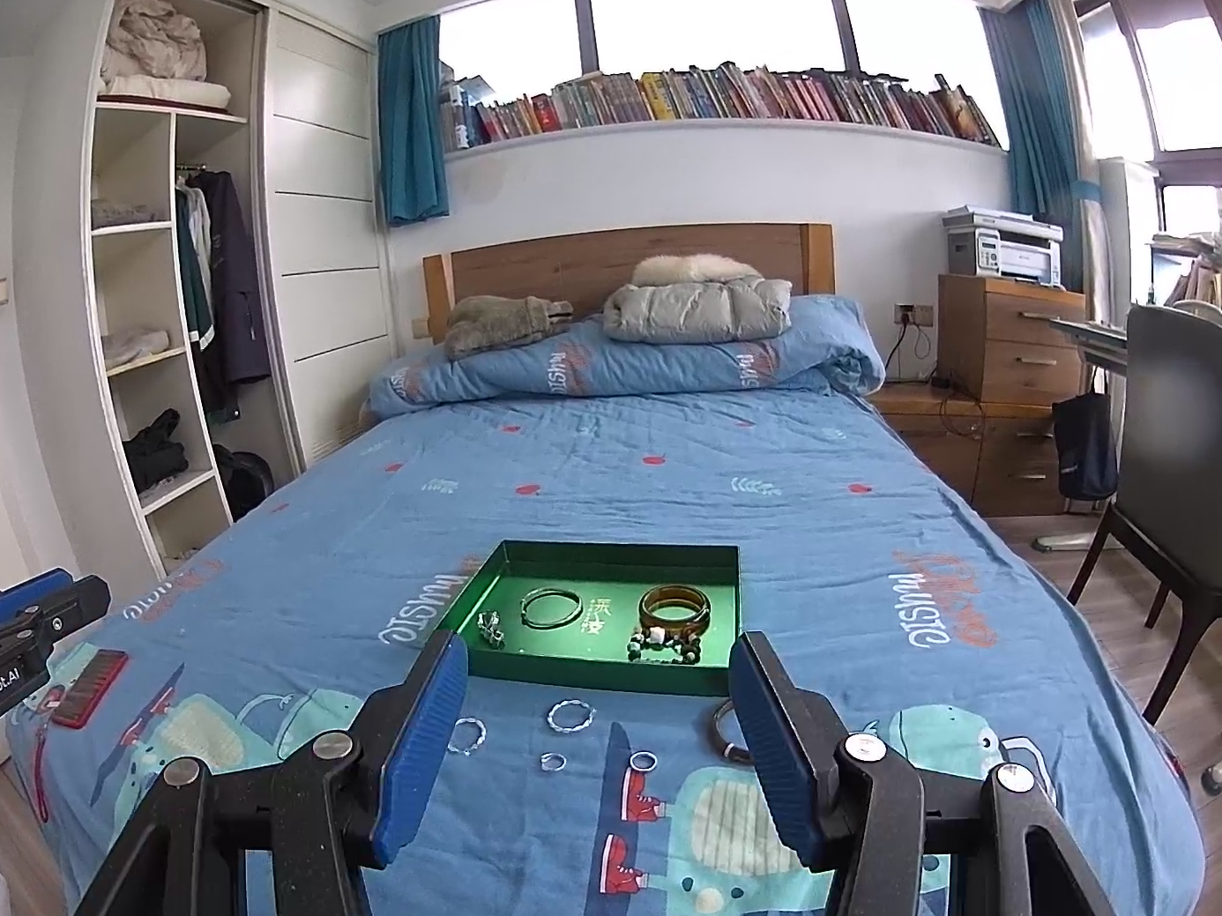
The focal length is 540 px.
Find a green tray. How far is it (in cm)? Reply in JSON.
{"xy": [627, 578], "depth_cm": 63.5}
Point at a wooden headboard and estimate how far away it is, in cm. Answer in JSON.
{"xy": [568, 268], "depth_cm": 189.5}
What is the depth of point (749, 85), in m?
1.547
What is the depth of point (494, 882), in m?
0.300
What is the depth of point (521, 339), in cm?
159.8
